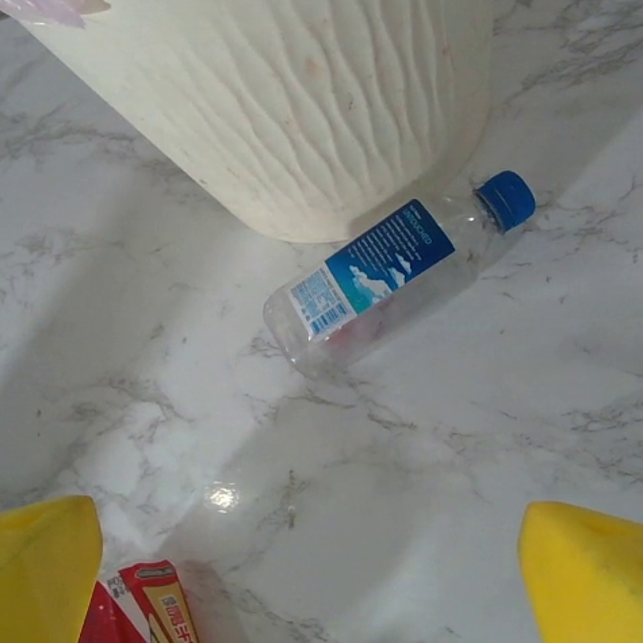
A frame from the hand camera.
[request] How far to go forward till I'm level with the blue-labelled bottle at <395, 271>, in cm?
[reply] 20.0
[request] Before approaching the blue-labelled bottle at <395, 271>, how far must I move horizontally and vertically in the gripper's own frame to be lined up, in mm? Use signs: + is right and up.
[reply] (44, -22)
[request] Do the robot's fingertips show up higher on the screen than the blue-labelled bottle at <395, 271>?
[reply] no
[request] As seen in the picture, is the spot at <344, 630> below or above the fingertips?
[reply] below
